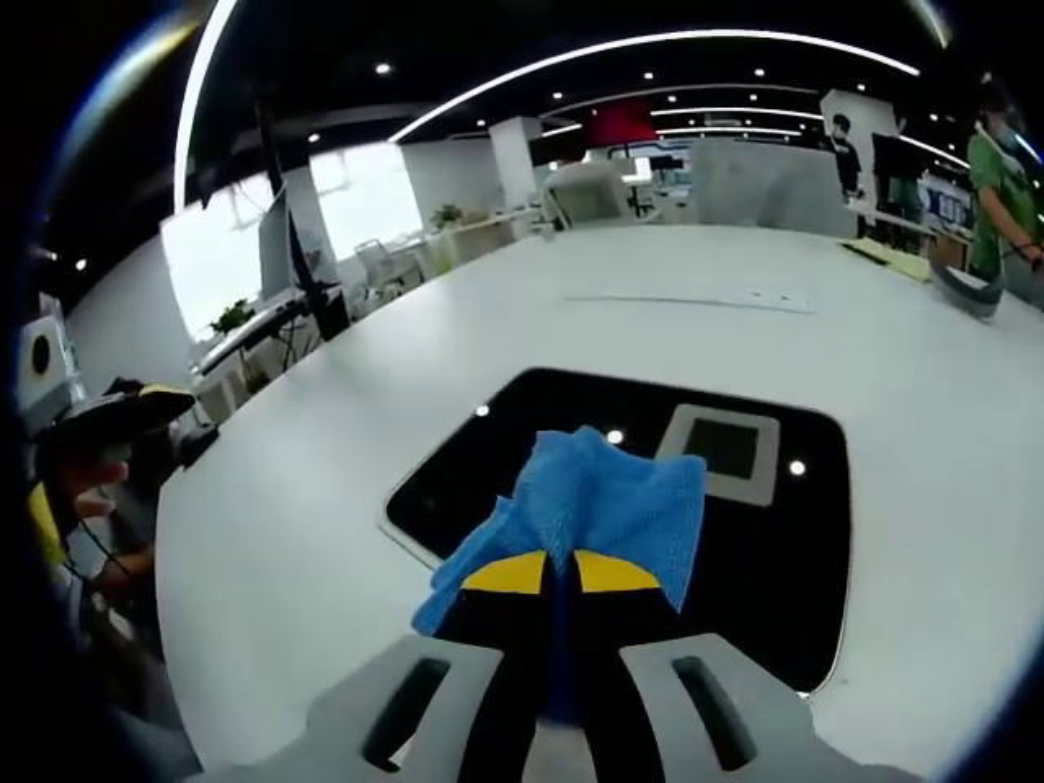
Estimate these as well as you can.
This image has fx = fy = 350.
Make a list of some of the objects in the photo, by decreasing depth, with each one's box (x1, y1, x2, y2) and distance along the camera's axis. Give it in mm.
- computer monitor: [649, 155, 685, 171]; 4819 mm
- green potted plant: [431, 204, 463, 230]; 3532 mm
- office chair: [354, 240, 395, 290]; 3424 mm
- office chair: [542, 161, 638, 230]; 1563 mm
- computer monitor: [258, 186, 294, 300]; 523 mm
- black glass scale: [387, 369, 852, 692]; 96 mm

